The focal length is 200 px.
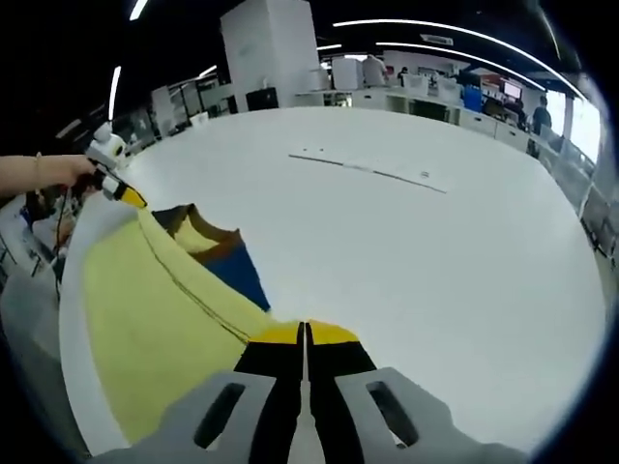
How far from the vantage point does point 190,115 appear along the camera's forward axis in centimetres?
458.5

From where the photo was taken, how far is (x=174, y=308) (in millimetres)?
147

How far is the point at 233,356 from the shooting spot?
0.383ft

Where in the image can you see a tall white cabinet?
[271,51]

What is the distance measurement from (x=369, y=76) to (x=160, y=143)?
9.805 feet

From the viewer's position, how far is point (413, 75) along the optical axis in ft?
4.452

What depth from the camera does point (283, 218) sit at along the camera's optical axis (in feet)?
0.766

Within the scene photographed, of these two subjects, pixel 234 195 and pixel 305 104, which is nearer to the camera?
pixel 234 195

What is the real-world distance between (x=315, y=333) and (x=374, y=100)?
229.4 cm

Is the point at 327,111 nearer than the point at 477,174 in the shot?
No

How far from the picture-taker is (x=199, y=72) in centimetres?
400.9

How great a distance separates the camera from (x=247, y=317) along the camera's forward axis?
13.4 centimetres

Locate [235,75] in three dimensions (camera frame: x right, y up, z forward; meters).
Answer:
(-1.108, 2.488, 2.397)

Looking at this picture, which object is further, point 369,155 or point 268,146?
point 268,146

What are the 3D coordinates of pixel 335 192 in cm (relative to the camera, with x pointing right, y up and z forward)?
(3.8, 5.2, 26.0)

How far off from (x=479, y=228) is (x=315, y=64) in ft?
11.358

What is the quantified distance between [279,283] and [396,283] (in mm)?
97

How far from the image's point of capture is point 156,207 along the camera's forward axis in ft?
1.047
